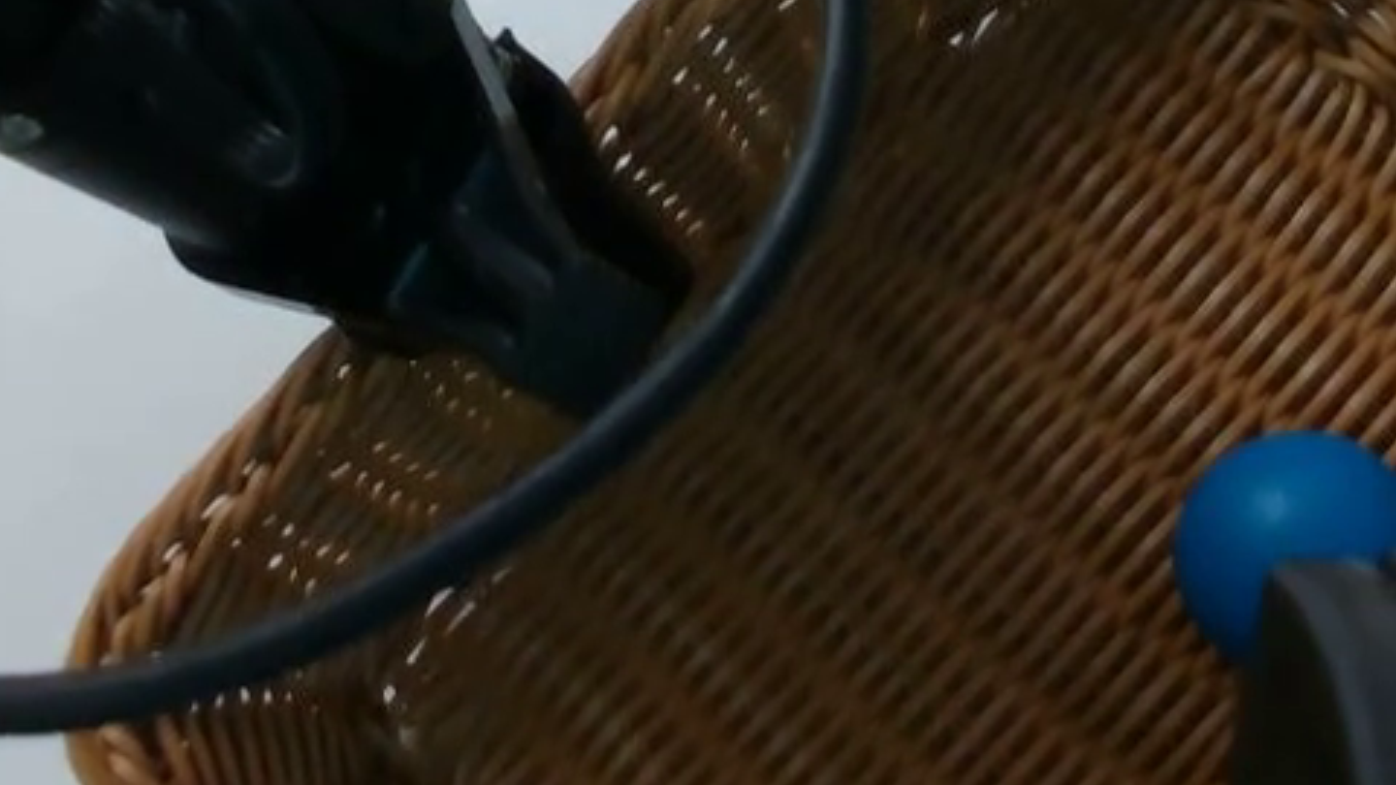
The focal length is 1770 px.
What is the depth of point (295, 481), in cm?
33.2
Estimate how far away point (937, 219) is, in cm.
37.1
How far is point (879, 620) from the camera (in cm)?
34.8
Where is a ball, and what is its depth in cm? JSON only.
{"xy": [1289, 498], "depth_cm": 31.4}
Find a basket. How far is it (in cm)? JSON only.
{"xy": [1249, 143], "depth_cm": 36.3}
